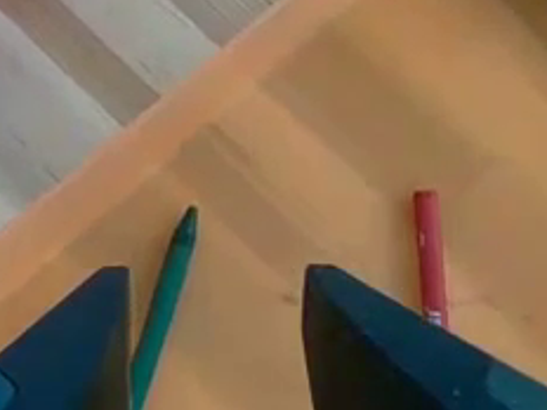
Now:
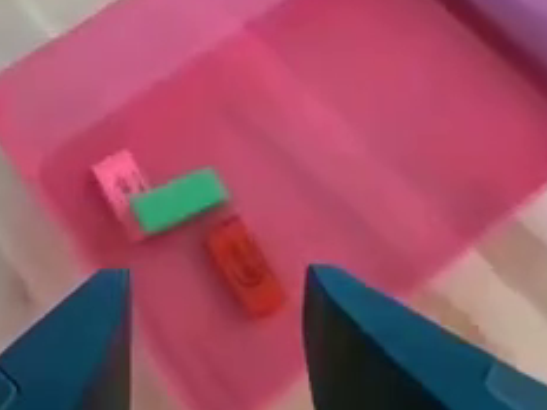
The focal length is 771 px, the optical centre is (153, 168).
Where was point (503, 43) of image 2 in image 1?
out of view
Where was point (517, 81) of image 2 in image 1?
out of view
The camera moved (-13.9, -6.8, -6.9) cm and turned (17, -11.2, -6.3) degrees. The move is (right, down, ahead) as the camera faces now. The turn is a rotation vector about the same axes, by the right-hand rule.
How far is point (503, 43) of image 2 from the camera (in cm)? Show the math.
Same point in image 1: out of view, so can't triangulate
Depth by eye ≈ 40.8 cm
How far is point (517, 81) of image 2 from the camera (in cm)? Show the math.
Same point in image 1: out of view, so can't triangulate
Depth by eye ≈ 40.2 cm
